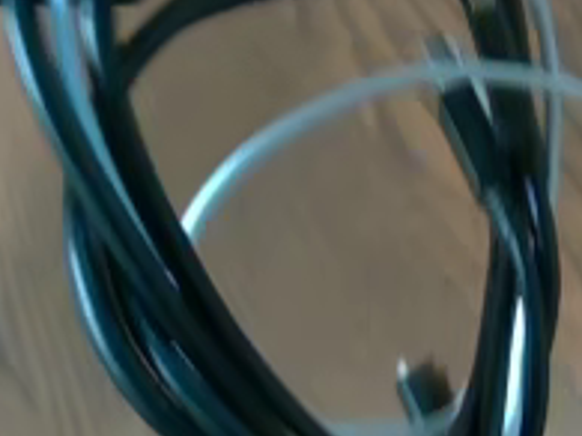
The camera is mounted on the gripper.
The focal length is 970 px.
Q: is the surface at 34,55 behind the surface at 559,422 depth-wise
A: No.
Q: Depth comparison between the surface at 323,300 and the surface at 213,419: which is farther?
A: The surface at 323,300.
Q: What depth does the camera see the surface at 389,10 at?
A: 393 mm.
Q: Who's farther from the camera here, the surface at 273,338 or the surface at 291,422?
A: The surface at 273,338.
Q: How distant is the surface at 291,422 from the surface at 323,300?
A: 224 mm.
